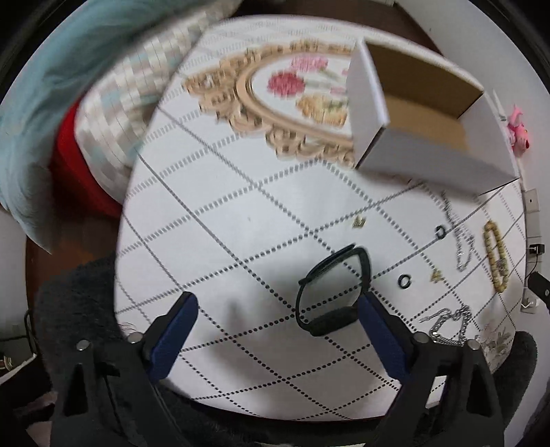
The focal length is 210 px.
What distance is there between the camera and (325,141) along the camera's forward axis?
0.18 m

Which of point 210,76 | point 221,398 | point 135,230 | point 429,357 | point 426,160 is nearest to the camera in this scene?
point 429,357

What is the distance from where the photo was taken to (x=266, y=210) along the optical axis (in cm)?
17.7

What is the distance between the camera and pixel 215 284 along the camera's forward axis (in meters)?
0.17

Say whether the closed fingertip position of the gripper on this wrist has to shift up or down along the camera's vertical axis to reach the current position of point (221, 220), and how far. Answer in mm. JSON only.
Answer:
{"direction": "up", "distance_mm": 46}

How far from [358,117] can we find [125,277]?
0.28 m

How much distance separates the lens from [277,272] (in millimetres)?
170

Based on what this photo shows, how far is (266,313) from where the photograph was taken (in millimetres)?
167

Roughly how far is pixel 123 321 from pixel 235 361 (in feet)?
0.44

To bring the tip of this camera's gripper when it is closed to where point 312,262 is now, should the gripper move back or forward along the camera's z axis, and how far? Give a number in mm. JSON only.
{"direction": "forward", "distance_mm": 39}

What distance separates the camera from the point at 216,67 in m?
0.20

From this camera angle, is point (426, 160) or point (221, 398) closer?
point (426, 160)

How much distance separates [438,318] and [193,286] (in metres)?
0.24

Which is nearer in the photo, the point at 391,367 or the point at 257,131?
the point at 391,367

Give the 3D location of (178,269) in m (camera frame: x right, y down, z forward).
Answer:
(-0.090, 0.032, 0.175)

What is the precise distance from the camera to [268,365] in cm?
16.1

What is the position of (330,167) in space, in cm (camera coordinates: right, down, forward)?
(4.8, -5.9, 17.9)

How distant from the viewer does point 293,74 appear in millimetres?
196

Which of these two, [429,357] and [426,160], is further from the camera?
[426,160]

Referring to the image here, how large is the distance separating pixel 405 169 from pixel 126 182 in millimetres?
342

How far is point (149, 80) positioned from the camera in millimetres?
208

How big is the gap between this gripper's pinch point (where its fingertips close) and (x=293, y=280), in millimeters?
41

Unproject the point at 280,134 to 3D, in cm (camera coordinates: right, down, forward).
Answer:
(0.3, -9.5, 18.6)

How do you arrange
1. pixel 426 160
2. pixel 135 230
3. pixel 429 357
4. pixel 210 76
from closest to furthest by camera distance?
pixel 429 357 < pixel 426 160 < pixel 135 230 < pixel 210 76

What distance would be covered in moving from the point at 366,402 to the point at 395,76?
345 mm

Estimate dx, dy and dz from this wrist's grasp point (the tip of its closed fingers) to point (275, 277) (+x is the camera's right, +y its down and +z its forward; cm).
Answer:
(-0.1, 0.1, 4.0)

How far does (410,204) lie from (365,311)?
127 mm
